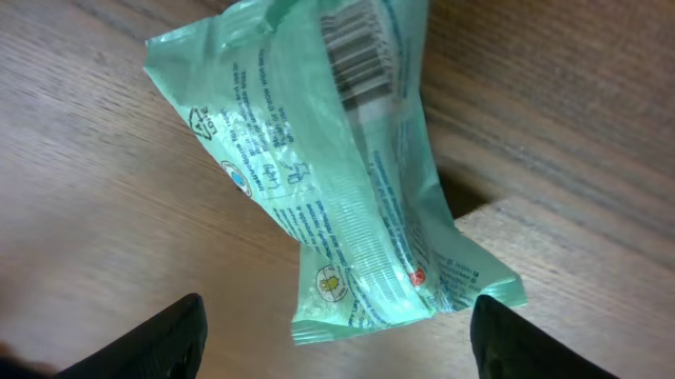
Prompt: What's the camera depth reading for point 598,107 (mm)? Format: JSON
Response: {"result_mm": 103}

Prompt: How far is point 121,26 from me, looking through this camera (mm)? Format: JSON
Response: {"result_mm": 118}

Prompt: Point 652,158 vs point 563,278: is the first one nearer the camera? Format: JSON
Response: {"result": true}

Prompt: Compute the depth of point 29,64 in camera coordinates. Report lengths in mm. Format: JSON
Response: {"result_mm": 133}

